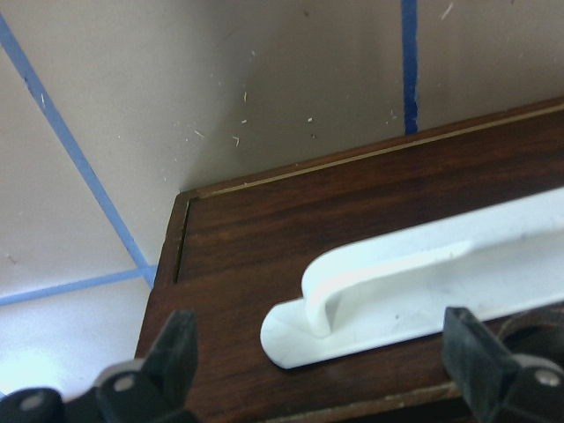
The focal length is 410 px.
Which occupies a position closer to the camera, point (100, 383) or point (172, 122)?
point (100, 383)

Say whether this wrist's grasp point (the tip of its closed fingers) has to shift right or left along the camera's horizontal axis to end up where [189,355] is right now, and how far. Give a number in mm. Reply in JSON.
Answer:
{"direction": "left", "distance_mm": 44}

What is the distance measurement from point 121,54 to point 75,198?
122 mm

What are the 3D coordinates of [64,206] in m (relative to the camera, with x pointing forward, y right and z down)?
(0.318, -0.174, -0.003)

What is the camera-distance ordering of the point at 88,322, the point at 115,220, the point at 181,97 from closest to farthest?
the point at 181,97 < the point at 115,220 < the point at 88,322

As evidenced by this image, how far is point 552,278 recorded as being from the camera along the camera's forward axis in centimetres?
17.3

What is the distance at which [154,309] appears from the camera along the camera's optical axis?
0.23 m

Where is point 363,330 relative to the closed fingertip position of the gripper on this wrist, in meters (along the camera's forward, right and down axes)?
(0.015, 0.020, 0.012)

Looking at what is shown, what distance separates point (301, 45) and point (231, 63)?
0.151ft

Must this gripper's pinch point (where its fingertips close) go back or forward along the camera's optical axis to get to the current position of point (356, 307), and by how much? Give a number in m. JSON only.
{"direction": "forward", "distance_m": 0.022}

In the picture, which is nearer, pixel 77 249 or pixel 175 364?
pixel 175 364

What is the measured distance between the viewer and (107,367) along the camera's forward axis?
1.469 feet

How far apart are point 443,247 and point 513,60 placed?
17.3 centimetres

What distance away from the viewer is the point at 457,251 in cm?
17.5

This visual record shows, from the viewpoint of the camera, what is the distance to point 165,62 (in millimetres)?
258

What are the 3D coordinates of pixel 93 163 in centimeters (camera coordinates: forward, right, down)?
(29.7, -14.1, -3.4)

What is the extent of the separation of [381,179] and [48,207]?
0.825ft

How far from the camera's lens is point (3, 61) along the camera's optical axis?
0.25m

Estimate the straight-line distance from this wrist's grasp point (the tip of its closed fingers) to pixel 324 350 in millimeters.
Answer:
24

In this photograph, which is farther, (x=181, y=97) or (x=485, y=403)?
(x=181, y=97)

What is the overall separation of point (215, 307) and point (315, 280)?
66mm

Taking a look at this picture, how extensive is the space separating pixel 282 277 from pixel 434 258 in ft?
0.27

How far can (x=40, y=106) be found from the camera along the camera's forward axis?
26.9 cm

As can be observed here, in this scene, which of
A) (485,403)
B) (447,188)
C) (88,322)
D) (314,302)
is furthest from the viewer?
(88,322)

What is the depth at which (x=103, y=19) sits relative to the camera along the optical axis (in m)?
0.24

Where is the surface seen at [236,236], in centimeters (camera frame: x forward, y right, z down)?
(25.8, -3.3, 1.6)

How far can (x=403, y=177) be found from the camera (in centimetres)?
26.3
